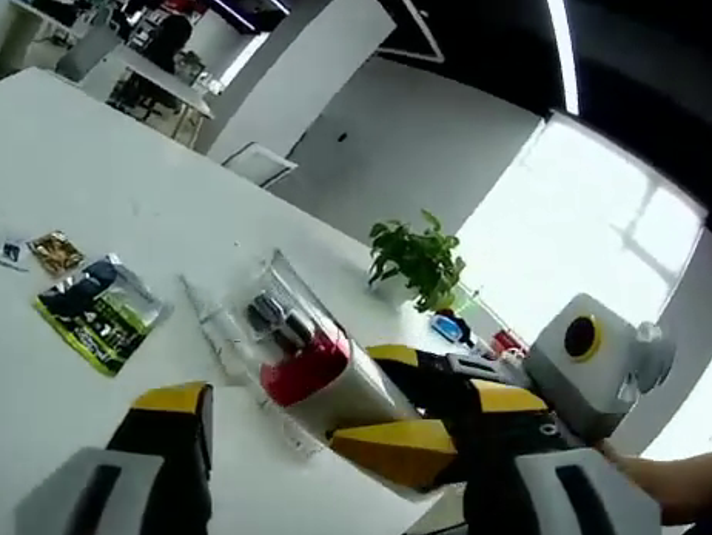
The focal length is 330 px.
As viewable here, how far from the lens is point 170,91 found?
6.029ft

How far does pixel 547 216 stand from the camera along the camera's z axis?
7.504ft

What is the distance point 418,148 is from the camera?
300.1 centimetres

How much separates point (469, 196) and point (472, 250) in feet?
1.545

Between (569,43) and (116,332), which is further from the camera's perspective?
(569,43)

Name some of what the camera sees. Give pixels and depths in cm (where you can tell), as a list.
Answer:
- green packet [100,313]: 26.9 cm
- tubes [214,321]
- potted plant [419,262]: 106.4 cm

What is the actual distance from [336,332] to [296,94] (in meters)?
3.068

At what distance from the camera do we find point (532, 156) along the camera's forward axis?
8.003ft

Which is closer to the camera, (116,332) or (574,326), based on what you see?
(574,326)

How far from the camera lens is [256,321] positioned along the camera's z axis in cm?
11.1

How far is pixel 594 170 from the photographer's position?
2.094 meters

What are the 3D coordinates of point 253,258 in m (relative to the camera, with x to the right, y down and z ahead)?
(-0.225, -0.018, 0.691)

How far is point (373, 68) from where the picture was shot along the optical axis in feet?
11.724

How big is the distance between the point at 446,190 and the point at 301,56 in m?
1.785

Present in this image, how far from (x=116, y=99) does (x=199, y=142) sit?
1.289 metres

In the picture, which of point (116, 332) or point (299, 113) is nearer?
point (116, 332)

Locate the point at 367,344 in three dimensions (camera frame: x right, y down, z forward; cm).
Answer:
(2.7, 17.7, 73.2)

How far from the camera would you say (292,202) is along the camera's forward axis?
3.666m
